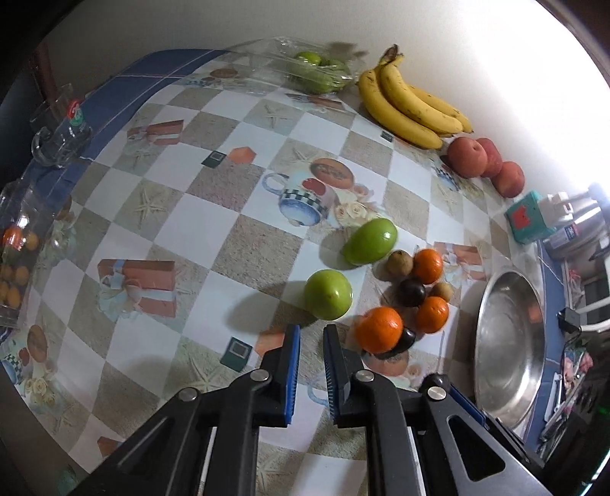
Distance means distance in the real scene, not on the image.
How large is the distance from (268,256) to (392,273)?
0.389 ft

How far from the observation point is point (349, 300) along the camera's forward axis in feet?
0.558

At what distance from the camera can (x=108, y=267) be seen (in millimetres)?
165

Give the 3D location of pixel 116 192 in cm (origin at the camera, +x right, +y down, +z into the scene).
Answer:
(-21.7, -8.6, 18.7)

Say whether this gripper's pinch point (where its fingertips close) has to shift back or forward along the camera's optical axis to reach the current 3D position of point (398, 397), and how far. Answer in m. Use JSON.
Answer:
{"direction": "back", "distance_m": 0.067}

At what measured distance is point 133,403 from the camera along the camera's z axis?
13.6cm

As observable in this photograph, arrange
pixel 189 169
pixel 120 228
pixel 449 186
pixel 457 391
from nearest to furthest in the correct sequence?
pixel 457 391, pixel 120 228, pixel 189 169, pixel 449 186

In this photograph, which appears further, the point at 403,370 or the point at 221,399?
the point at 403,370

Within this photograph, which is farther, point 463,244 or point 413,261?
point 463,244

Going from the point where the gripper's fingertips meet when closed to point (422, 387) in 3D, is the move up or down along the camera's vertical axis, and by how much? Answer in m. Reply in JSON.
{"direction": "down", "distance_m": 0.054}

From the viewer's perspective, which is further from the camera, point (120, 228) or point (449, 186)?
point (449, 186)

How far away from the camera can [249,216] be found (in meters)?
0.213

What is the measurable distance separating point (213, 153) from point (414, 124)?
0.939 feet

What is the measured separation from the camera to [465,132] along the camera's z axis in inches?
13.04

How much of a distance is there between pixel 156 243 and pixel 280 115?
0.221 meters

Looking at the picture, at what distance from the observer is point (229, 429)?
0.159 ft

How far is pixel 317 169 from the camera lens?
0.246 metres

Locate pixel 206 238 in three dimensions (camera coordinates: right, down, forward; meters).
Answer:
(-0.093, -0.028, 0.197)

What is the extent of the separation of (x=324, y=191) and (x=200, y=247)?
5.39 inches

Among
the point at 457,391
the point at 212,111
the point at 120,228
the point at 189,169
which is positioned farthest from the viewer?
the point at 212,111

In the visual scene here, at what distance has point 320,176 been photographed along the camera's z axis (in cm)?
24.4

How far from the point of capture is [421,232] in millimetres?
252

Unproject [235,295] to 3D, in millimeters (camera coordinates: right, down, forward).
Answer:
(-61, 22, 188)

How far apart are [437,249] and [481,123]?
333 millimetres

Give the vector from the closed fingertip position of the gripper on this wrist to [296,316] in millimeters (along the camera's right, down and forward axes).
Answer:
(-11, 5, 63)

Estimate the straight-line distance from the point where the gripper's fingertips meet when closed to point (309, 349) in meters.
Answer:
0.066

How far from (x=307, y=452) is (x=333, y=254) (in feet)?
0.605
